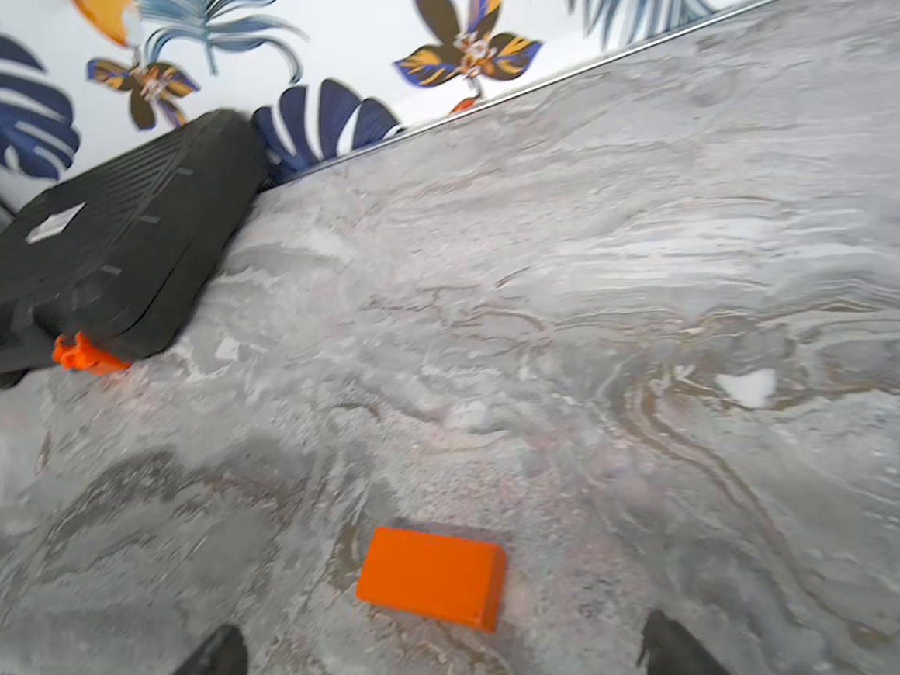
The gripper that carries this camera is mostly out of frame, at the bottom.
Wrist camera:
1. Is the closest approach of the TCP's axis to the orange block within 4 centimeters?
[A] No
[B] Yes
[A] No
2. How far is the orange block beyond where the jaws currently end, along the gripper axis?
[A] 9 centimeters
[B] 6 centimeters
[A] 9 centimeters
